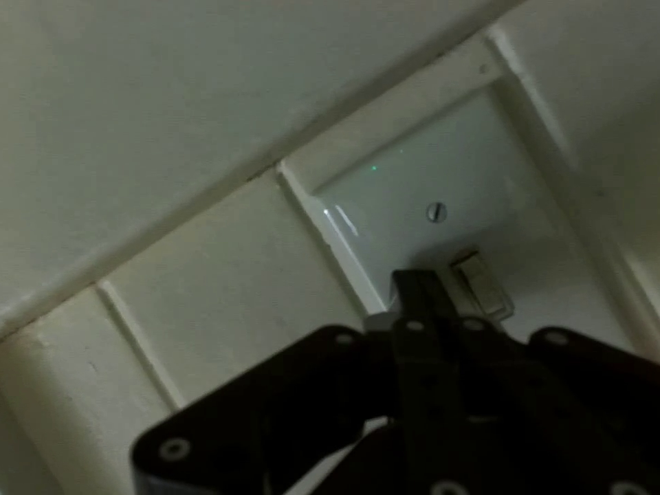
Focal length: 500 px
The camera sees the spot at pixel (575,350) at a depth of 116 mm.
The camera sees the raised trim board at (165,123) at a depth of 163 mm.
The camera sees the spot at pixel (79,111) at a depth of 166 mm.
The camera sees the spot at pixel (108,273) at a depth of 188 mm.
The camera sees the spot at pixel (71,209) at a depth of 170 mm.
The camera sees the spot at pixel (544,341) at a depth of 120 mm.
